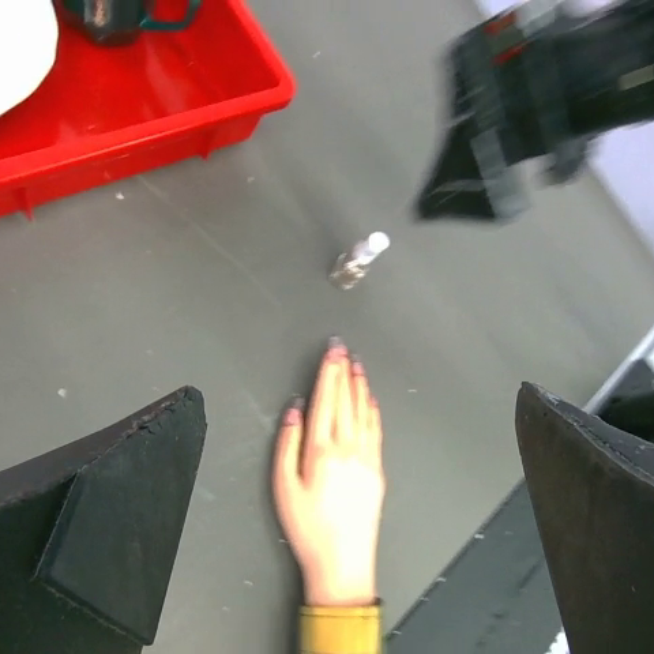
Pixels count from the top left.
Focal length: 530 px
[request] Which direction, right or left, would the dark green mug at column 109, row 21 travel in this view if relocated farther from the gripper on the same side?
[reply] left
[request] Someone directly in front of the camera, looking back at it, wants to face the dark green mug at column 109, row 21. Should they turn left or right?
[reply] right
